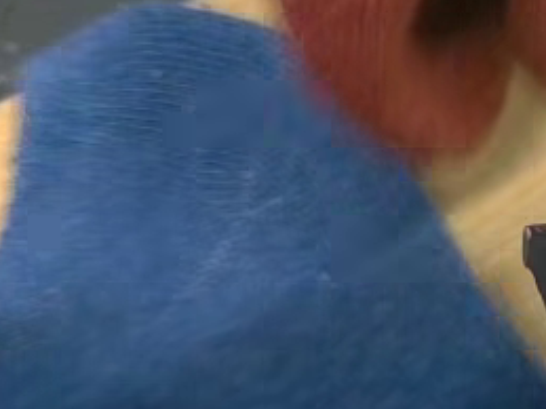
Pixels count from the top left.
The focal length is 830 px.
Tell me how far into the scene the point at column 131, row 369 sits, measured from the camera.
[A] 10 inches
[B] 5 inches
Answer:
B
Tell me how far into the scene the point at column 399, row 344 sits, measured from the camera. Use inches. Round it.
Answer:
5 inches
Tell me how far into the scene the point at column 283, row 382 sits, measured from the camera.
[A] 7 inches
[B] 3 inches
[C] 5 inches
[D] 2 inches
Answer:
C
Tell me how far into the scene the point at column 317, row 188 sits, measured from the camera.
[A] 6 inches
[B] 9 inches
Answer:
A
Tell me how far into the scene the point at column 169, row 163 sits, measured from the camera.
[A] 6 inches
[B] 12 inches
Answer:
A
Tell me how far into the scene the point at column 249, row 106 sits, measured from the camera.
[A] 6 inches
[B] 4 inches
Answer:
A
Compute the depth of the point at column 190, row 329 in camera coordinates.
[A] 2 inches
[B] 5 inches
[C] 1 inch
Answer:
B
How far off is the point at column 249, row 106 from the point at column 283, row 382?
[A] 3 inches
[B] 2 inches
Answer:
B
